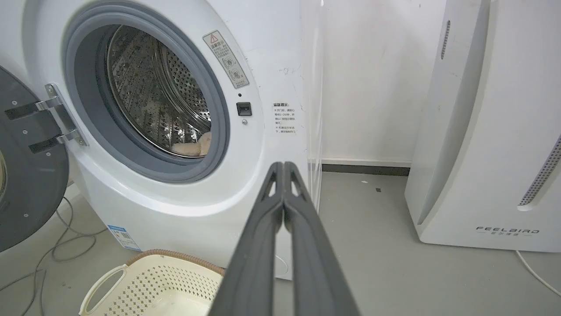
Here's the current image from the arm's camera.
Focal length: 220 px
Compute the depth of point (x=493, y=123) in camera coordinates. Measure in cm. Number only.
39.2
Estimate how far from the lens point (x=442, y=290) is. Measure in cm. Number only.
52.1
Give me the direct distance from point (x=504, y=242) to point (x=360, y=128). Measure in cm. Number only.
52.9
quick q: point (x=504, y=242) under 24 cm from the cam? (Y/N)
N
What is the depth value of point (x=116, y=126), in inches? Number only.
19.6
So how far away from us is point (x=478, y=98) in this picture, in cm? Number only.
38.9
